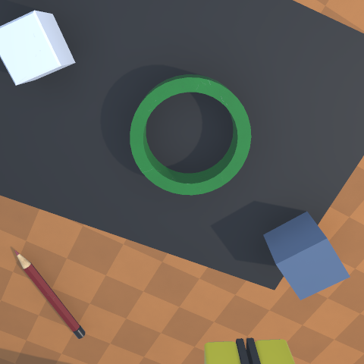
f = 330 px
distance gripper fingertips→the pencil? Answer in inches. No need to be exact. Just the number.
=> 12
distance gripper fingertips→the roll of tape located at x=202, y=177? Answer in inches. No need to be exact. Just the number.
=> 8
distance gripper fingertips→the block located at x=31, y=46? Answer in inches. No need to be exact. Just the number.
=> 9
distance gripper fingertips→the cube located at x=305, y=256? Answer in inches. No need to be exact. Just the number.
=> 8
